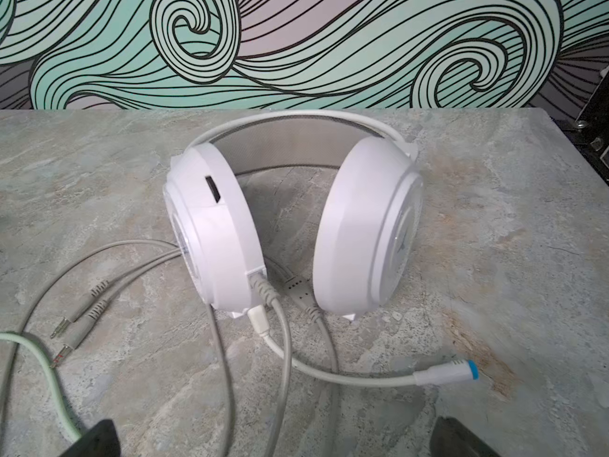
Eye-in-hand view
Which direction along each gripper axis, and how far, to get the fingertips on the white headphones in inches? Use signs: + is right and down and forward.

+1.9, -1.6, +3.2

